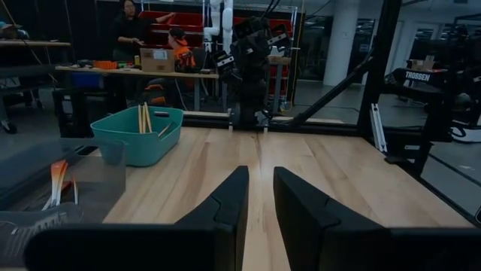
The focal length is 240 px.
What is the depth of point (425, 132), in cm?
76.2
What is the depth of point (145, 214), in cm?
36.5
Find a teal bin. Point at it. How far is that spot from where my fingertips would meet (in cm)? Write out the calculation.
Where the fingertips would meet: at (264, 180), depth ≈ 11.0 cm
Teal bin: at (147, 147), depth ≈ 48.4 cm
Ahead = object depth - fingertip depth = 48.4 - 11.0 = 37.4 cm
Right of the fingertips ≈ -19.8 cm
Down from the fingertips ≈ 0.1 cm
Total distance = √(ahead² + right² + down²) = √(37.4² + (-19.8)² + 0.1²) = 42.3 cm
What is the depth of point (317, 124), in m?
0.791
